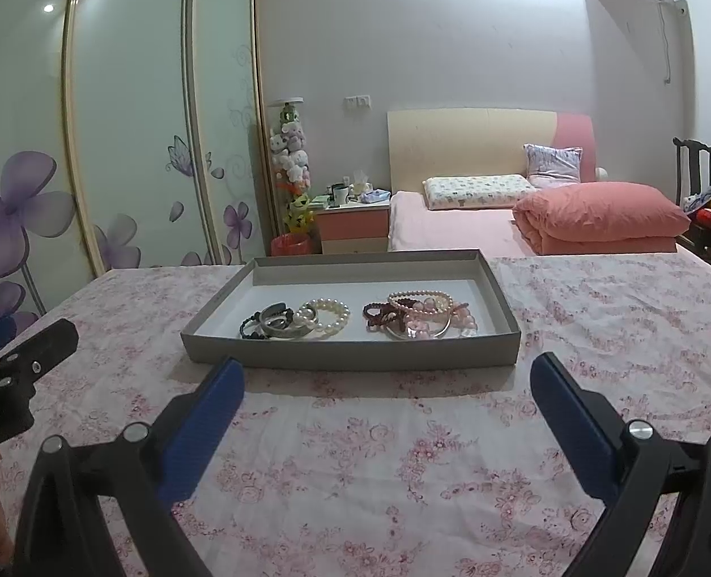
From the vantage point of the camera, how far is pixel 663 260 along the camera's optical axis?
1.342ft

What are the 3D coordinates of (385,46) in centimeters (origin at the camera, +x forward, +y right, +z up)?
(187.7, 16.3, 158.2)

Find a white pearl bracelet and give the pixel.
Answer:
(328, 315)

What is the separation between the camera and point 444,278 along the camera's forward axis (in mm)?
445

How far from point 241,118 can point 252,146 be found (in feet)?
0.75

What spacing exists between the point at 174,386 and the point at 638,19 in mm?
3365

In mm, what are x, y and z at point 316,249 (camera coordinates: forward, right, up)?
(2268, -257, 250)

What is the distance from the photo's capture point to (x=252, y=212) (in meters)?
2.14

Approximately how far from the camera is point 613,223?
990 mm

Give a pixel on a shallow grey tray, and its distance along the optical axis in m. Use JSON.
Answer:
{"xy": [350, 355], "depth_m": 0.293}

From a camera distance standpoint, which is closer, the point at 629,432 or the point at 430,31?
the point at 629,432

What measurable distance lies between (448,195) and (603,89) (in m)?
1.57

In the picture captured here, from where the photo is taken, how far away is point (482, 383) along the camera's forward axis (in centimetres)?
26.8

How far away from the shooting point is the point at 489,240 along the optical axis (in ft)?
4.57

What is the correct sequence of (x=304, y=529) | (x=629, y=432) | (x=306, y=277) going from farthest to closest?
(x=306, y=277) → (x=304, y=529) → (x=629, y=432)

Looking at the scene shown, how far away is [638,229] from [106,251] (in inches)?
75.59

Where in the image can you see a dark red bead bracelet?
(379,318)

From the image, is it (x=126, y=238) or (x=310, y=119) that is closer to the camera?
(x=126, y=238)

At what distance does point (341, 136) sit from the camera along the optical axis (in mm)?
2180

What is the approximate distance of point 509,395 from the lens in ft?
0.82
